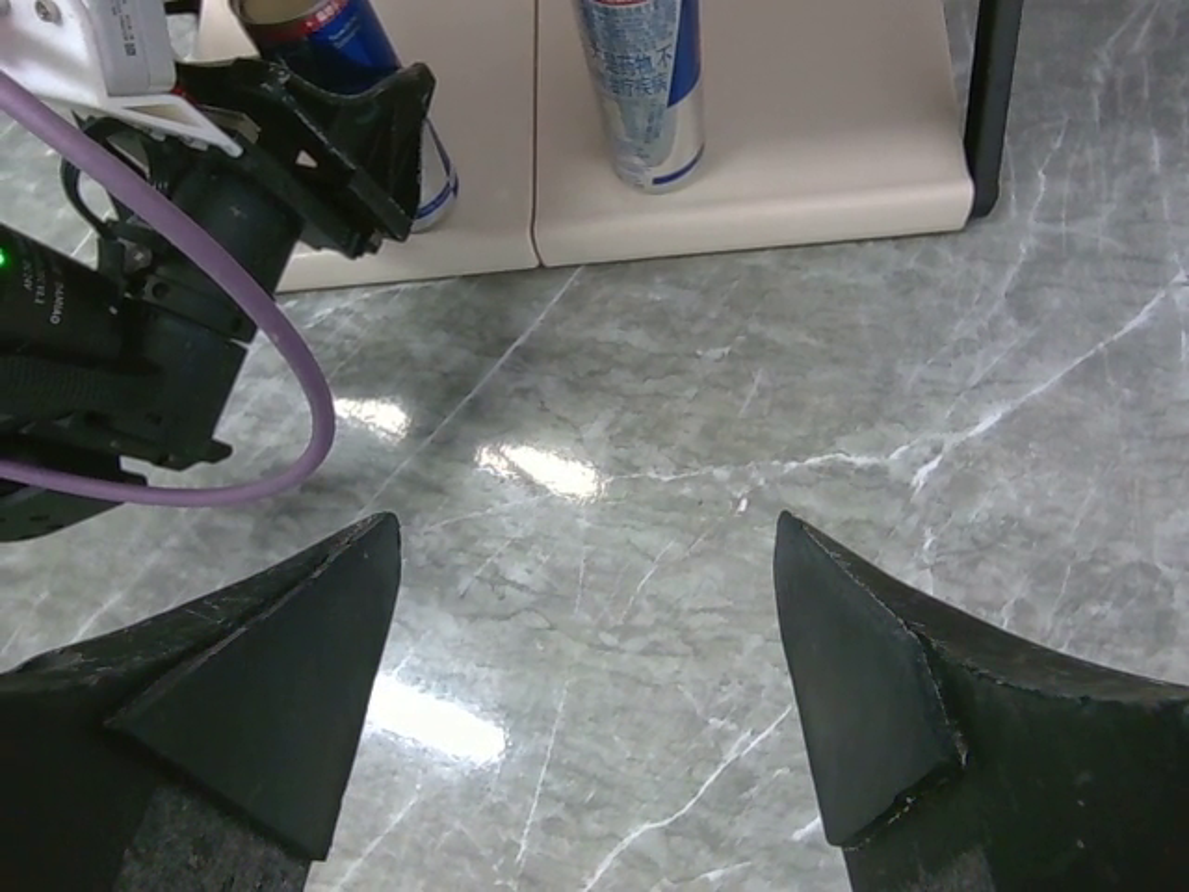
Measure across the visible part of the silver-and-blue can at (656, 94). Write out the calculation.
Physical span ≈ 4.8 cm
Edges: (599, 97), (701, 92)
Span in pixels = sqrt((701 - 599)^2 + (97 - 92)^2) = 102 px
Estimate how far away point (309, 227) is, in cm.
30.1
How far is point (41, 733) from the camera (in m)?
0.057
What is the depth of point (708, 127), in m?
0.399
